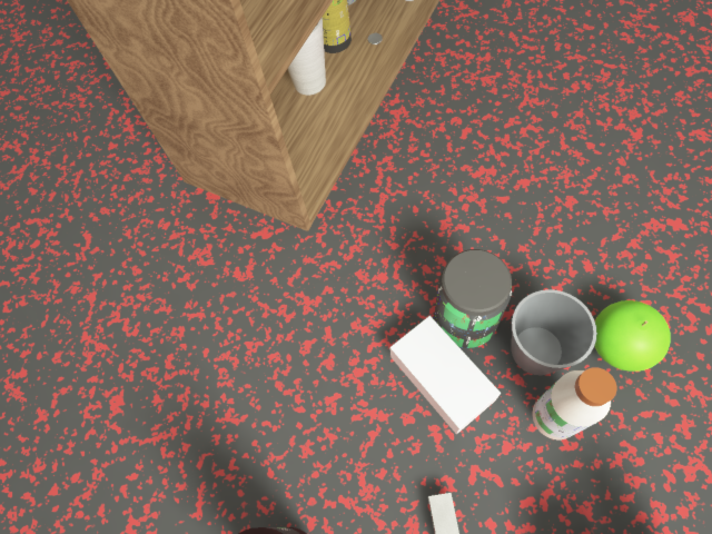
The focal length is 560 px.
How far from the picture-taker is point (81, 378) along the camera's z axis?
659mm

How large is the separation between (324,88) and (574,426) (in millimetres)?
548

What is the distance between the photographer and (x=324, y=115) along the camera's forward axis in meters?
0.780

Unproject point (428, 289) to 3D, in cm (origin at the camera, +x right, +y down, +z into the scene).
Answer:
(8.6, 2.7, 67.0)

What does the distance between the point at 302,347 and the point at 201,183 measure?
0.260 metres

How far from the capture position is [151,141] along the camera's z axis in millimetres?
797

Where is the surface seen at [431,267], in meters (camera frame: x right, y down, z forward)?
(0.091, 0.001, 0.682)

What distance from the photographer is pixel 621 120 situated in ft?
2.452

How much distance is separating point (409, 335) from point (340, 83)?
0.394m

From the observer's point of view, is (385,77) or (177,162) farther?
(385,77)

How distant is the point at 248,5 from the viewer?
0.539 metres

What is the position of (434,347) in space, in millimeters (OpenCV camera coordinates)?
(83, 86, 599)

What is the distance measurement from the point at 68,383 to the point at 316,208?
0.359m

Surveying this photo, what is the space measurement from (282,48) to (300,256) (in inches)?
10.45

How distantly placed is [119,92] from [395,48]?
414mm

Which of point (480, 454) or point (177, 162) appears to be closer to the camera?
point (480, 454)

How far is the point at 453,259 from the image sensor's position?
0.556m

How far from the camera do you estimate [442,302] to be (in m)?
0.561

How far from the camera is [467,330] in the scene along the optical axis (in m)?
0.578

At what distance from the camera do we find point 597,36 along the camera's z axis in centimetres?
81.1

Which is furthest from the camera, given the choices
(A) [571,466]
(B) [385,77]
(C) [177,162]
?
(B) [385,77]

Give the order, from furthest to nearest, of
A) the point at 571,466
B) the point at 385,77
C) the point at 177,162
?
the point at 385,77 → the point at 177,162 → the point at 571,466
